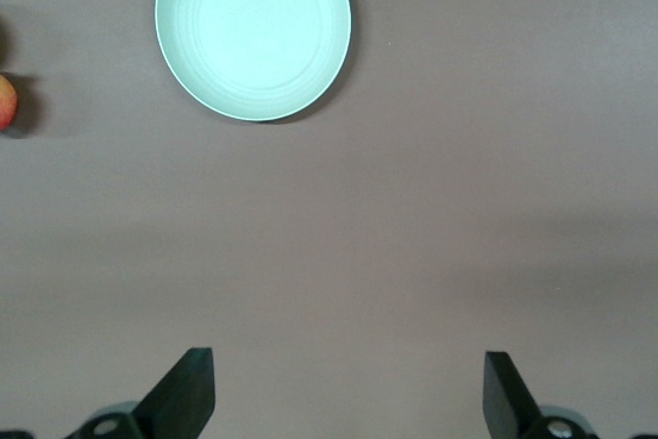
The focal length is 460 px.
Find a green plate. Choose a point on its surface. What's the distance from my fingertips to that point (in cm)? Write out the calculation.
Where the fingertips would meet: pixel (353, 361), depth ≈ 16.4 cm
Green plate: pixel (255, 13), depth ≈ 54.7 cm
Ahead = object depth - fingertip depth = 54.7 - 16.4 = 38.3 cm
Right of the fingertips ≈ -14.3 cm
Down from the fingertips ≈ -27.4 cm
Straight-line distance = √(ahead² + right² + down²) = √(38.3² + (-14.3)² + (-27.4)²) = 49.2 cm
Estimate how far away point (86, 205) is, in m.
0.597
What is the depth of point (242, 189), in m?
0.590
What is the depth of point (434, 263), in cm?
60.3
